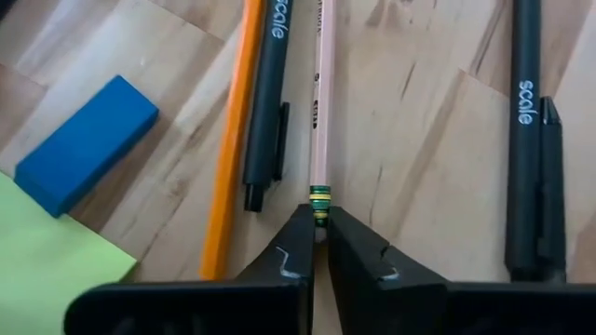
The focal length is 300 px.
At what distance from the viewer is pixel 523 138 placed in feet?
0.336

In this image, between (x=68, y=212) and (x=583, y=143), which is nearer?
(x=68, y=212)

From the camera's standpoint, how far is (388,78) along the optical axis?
0.340ft

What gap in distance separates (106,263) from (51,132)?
0.144ft

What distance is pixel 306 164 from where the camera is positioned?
0.310 ft

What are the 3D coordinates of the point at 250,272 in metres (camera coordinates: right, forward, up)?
(-0.010, 0.061, -0.021)

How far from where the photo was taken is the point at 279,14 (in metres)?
0.096

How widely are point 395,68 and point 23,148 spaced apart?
12.1cm

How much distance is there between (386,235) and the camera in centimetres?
9.8

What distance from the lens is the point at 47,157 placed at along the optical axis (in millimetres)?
88

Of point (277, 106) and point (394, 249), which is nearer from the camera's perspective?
point (394, 249)

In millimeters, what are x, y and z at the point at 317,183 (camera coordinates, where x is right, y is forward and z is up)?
(5, 92, -4)

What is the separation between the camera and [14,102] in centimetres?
9.2

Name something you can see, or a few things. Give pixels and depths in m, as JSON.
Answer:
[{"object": "small blue block", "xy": [87, 142], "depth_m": 0.088}, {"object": "orange pencil", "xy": [234, 150], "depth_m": 0.091}, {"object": "pale pencil", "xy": [321, 103], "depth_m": 0.095}]

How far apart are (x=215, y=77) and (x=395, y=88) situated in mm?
60

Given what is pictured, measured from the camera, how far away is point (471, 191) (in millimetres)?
103

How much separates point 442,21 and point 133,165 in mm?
116
